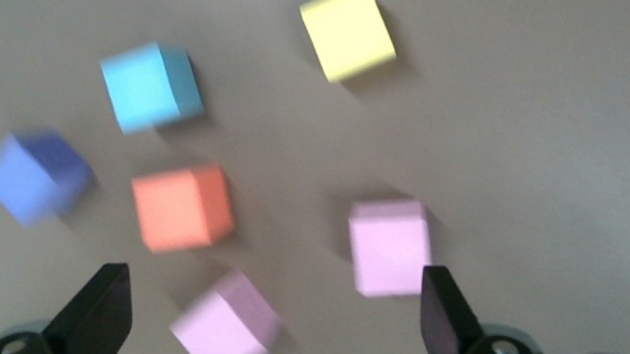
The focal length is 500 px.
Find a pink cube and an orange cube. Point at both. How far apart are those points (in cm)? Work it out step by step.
Pink cube: pixel (226, 329), depth: about 44.2 cm
Orange cube: pixel (182, 206), depth: about 44.3 cm
Difference across the image: about 11.7 cm
Depth difference = 44.3 - 44.2 = 0.1 cm
Total distance = sqrt(difference across the image^2 + depth difference^2) = sqrt(11.7^2 + 0.1^2) = 11.7 cm
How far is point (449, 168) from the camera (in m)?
0.455
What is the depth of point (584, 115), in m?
0.430
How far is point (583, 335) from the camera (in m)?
0.440
